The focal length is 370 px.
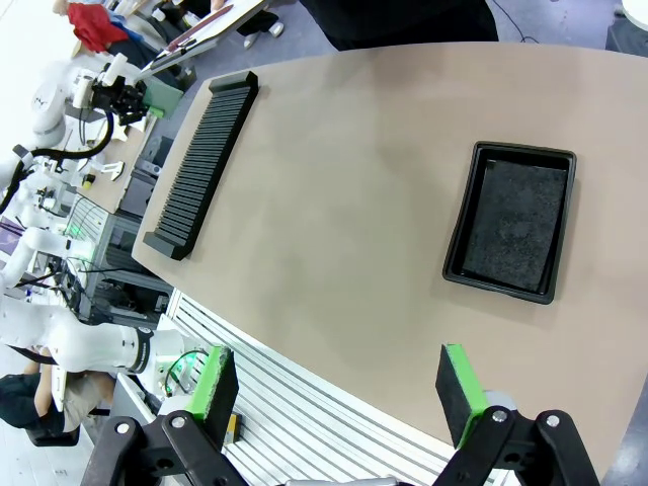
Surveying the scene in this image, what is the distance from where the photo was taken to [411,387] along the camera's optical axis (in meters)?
0.443

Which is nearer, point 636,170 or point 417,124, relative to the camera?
point 636,170

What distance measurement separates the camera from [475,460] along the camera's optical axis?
3.06 inches

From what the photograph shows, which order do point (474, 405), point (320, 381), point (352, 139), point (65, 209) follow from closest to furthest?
point (474, 405), point (352, 139), point (320, 381), point (65, 209)

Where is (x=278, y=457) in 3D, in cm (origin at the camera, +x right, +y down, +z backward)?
(-10.2, 45.6, -70.9)

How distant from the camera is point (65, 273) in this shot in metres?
1.763

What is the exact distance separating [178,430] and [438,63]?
0.630m

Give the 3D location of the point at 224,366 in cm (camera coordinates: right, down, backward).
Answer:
(-3.4, 4.0, -11.7)

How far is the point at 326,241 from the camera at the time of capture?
23.11 inches

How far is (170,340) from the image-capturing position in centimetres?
94.0

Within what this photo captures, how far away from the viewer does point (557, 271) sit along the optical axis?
13.99 inches

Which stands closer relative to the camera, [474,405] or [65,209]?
[474,405]

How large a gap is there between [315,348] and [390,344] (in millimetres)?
126

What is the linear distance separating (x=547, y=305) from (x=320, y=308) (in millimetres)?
329

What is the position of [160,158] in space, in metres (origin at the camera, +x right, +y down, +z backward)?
(-1.033, -0.570, -2.082)

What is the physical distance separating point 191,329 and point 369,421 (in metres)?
0.586

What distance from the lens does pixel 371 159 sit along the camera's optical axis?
576 mm

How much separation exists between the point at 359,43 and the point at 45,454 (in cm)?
350.8

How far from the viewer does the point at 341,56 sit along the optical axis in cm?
68.9

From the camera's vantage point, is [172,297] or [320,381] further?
[172,297]

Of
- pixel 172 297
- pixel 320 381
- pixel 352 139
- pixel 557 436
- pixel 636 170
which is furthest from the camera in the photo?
pixel 172 297

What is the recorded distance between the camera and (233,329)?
886 mm

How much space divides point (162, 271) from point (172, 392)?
1.096ft
